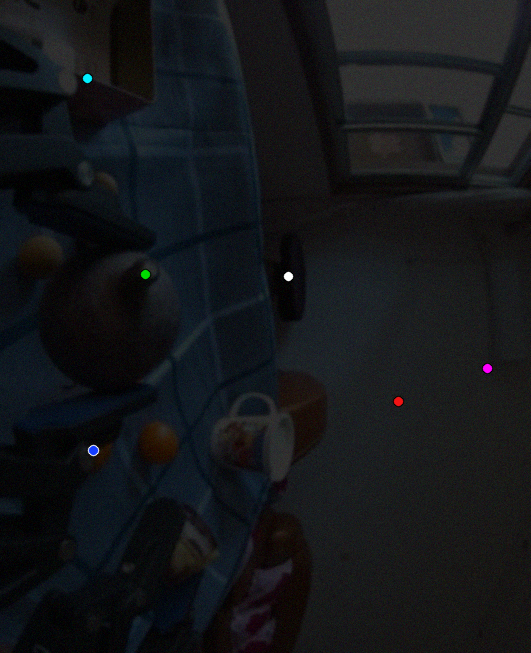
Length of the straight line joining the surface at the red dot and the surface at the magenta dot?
The surface at the red dot and the surface at the magenta dot sit about 81.2cm from each other.
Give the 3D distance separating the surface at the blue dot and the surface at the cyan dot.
Measured point to point, the surface at the blue dot and the surface at the cyan dot are 19.5cm apart.
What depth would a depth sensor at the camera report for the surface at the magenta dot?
From the viewpoint of this photo, the surface at the magenta dot is 213.6cm away.
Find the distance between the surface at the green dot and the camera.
The depth of the surface at the green dot is 8.2cm.
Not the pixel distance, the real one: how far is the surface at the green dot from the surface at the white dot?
Measured in 3D, the distance from the surface at the green dot to the surface at the white dot is 201.0cm.
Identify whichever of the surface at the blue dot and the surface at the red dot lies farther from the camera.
For the surface at the blue dot versus the surface at the red dot, the deeper object is the surface at the red dot.
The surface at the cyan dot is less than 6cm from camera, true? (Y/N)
N
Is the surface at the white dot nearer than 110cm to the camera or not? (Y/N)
N
